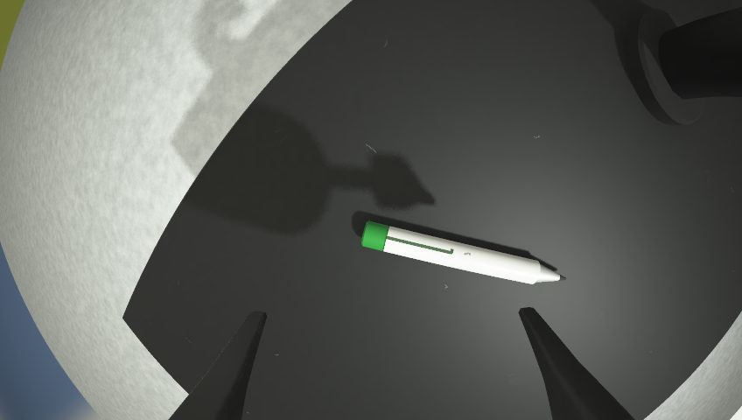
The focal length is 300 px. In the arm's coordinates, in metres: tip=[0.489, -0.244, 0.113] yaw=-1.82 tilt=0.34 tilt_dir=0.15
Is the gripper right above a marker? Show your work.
Marker: pixel (455, 255)
Where the gripper would land: (403, 253)
Gap right in the image ~ 0.031 m
Gap up in the image ~ 0.006 m
Image right, in the arm's axes = (cos(yaw), sin(yaw)) = (cos(-1.82), sin(-1.82)) = (-0.247, -0.969)
Image up, in the arm's axes = (-sin(yaw), cos(yaw)) = (0.969, -0.247)
Move = gap right * image right + gap up * image up = 0.031 * (-0.247, -0.969) + 0.006 * (0.969, -0.247) = (-0.002, -0.032) m
Goal = tip + move = (0.489, -0.244) + (-0.002, -0.032) = (0.487, -0.276) m
Distance to move = sqrt((-0.002)**2 + (-0.032)**2) = 0.032 m
Lined up (within 0.02 m)? 0.032 >= 0.02, so no
